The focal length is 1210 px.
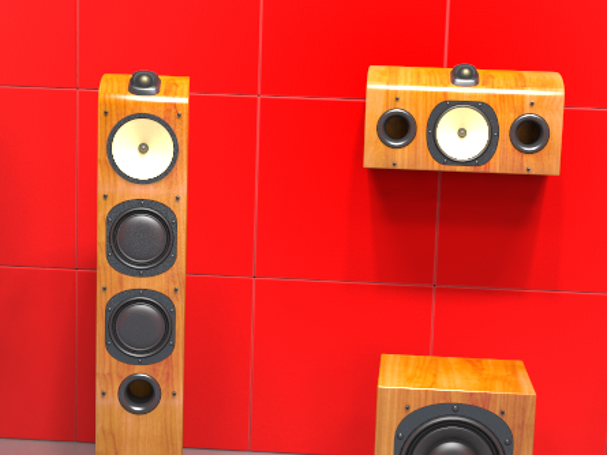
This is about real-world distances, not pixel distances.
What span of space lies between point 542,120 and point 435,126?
0.26 metres

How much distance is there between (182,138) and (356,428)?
41.6 inches

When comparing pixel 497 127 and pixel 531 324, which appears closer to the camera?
pixel 497 127

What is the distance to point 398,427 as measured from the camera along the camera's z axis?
8.99 feet

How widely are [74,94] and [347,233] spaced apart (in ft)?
2.75

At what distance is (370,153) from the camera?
3.06 metres

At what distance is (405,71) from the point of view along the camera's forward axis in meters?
3.11

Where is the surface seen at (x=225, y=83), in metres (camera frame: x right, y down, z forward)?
(-0.21, -0.39, 3.30)

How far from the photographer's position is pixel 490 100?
3.02m

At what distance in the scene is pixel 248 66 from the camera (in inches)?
130

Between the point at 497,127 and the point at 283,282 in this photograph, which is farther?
the point at 283,282

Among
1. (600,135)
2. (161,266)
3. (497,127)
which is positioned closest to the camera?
(161,266)

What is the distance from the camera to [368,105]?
3.05m

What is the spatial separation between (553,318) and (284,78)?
98 centimetres

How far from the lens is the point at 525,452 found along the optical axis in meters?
2.72

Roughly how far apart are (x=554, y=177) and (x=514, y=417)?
0.81 meters

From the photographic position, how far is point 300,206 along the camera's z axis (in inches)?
131

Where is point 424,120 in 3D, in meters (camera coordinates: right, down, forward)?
(0.31, -0.27, 3.04)

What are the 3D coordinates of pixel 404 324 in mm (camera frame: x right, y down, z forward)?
(280, 270, 3332)

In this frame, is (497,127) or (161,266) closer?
(161,266)

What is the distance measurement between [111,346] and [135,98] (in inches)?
22.8

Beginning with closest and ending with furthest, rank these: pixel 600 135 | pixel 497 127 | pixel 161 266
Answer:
pixel 161 266 → pixel 497 127 → pixel 600 135

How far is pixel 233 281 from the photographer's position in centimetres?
336
